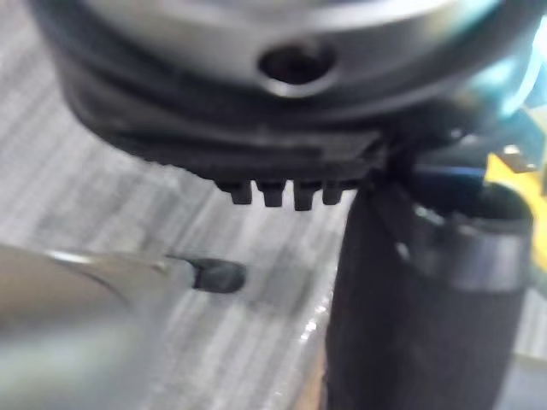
### In this image, is the spot at pixel column 169, row 239 over 400 mm away from the camera? Answer yes or no.
yes

### Depth check: is the spot at pixel column 472, row 207 in front of the spot at pixel column 244, row 367 from the camera's point of view? Answer yes or no.
yes

### How far from the camera would you say the spot at pixel column 232, row 154 is? Answer in mm. Answer in a sentence.
It's 62 mm away.

### In this picture, how far from the camera is the spot at pixel column 412, row 34? Answer in mm. Answer in a sentence.
The depth is 38 mm.

### Find the distance between the spot at pixel column 32, row 283 and the camera. Answer in mm. Tell me briefly.
Estimated at 129 mm.

### Tell me the distance between the camera and the spot at pixel column 212, row 344. Answer in mm. Tell me briefly.
Estimated at 539 mm.

### How far is it from the spot at pixel column 412, row 34 over to the spot at pixel column 472, row 207? Answer in mm. Answer in a sentence.
I'd say 28 mm.

